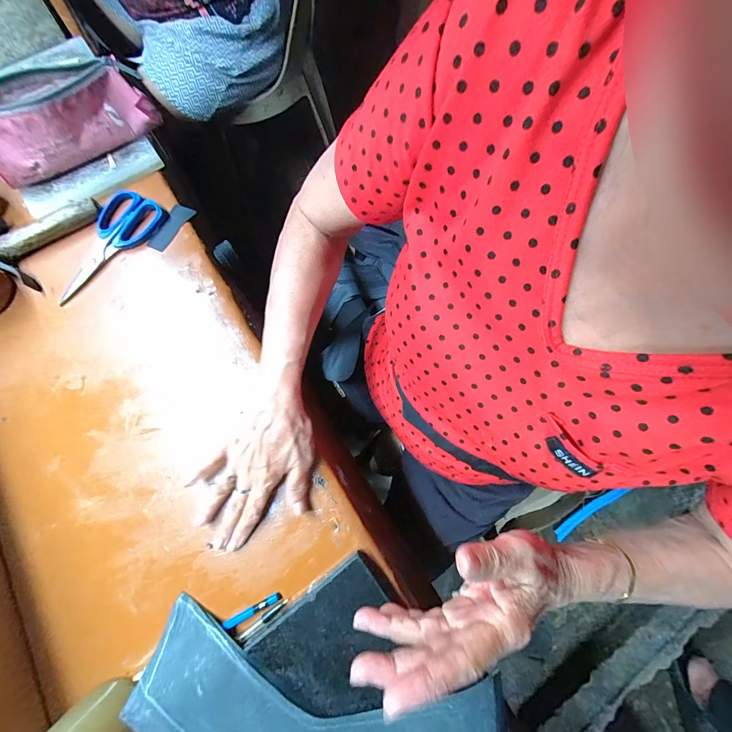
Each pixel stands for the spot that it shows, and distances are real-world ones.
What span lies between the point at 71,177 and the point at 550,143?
0.57 m

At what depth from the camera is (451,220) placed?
20.5 centimetres

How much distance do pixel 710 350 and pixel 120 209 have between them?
592mm

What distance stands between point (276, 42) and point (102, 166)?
0.48 meters

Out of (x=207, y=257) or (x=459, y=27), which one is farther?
(x=207, y=257)

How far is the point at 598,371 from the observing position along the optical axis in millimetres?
176

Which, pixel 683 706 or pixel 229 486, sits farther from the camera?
pixel 683 706

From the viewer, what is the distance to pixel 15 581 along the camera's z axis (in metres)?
0.32

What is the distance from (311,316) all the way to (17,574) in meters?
0.40

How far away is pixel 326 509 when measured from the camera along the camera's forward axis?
0.34m

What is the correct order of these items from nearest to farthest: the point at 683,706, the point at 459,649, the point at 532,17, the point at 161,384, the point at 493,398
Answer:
the point at 532,17 → the point at 459,649 → the point at 493,398 → the point at 161,384 → the point at 683,706

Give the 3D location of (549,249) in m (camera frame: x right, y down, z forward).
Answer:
(0.096, -0.061, 0.165)

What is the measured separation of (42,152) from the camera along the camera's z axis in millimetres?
388

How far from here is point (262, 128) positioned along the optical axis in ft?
2.59

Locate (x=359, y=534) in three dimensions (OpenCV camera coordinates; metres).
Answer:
(-0.007, 0.179, 0.332)

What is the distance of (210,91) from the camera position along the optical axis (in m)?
0.64

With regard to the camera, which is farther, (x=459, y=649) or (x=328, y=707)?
(x=328, y=707)

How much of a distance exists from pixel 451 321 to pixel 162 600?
38.6 cm

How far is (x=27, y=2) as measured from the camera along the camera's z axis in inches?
19.66

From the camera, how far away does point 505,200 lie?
0.549ft

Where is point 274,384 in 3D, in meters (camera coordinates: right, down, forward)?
(-0.092, 0.018, 0.315)

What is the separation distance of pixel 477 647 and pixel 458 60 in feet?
0.96

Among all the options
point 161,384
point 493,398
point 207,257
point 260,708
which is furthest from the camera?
point 207,257
